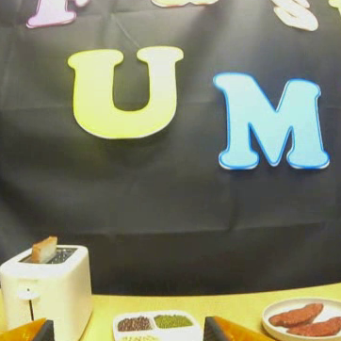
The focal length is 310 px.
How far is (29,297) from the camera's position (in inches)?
13.30

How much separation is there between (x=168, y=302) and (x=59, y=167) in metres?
0.456

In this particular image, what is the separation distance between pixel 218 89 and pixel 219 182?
0.281m

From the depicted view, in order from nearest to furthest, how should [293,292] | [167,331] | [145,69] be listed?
[167,331], [293,292], [145,69]

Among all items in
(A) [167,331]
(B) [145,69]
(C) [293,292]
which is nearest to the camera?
(A) [167,331]

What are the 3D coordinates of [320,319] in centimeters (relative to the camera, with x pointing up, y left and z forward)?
(-30.0, -28.7, 45.5)

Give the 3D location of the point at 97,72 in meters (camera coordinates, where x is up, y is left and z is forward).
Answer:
(0.304, 0.185, 0.766)

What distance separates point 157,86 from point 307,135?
426 mm

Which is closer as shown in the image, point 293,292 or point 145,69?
point 293,292

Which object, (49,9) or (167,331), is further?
(49,9)

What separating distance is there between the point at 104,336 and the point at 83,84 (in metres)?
0.676

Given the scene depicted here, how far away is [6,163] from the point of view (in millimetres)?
719

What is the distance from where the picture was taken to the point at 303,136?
2.582 ft

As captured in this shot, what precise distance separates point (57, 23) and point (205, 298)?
95.1 centimetres

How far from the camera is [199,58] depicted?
79.7cm

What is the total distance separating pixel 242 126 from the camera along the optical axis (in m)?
0.779

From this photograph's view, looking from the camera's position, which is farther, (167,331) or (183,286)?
(183,286)

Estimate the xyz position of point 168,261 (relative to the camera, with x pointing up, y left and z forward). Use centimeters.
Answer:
(-25.3, 0.3, 72.2)

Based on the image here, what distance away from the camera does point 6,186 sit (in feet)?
2.326

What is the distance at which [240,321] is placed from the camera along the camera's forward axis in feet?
1.667

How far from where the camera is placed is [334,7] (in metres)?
0.869

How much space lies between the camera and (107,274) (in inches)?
27.91

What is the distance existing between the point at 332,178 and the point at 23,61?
939 mm
